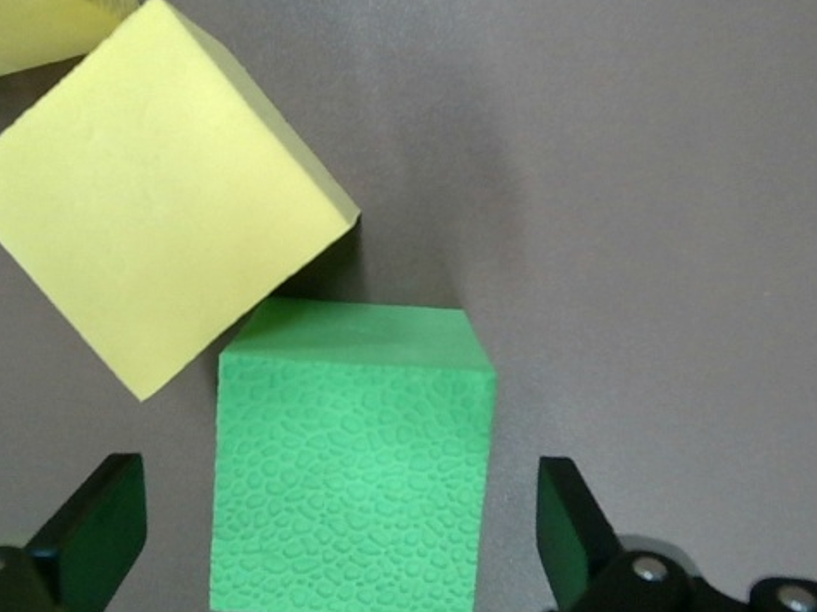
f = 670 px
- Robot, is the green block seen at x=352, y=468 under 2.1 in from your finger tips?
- yes
